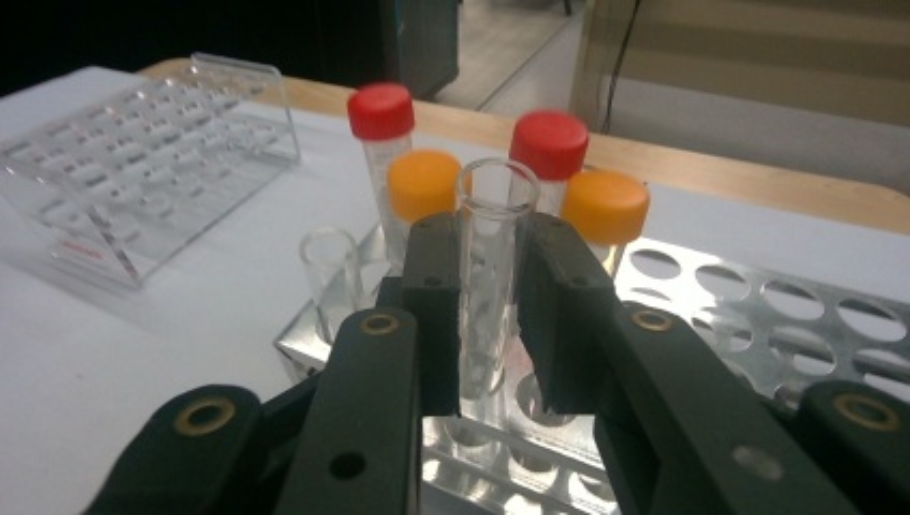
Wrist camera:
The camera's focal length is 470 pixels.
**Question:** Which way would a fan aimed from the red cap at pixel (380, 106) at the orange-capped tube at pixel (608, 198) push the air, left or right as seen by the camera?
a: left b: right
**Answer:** b

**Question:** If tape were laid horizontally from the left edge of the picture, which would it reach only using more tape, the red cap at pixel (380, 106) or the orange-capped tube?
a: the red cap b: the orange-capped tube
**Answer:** b

